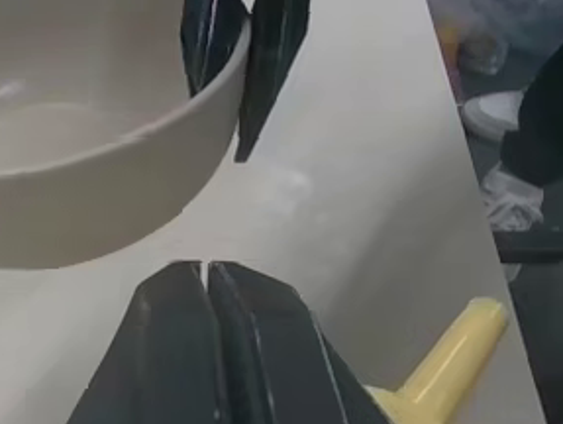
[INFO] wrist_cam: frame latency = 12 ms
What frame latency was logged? 12 ms
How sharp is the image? Slightly soft and blurry
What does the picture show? Dark gripper jaws point over a white table, while another dark gripper holds the rim of a pale bowl and a yellow object sits at the lower right.
The bowl at <22, 144> and the spot at pixel <165, 385>: distance? (Unit: meters) Answer in JSON. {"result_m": 0.214}
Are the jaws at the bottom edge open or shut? The jaws at the bottom edge are shut.
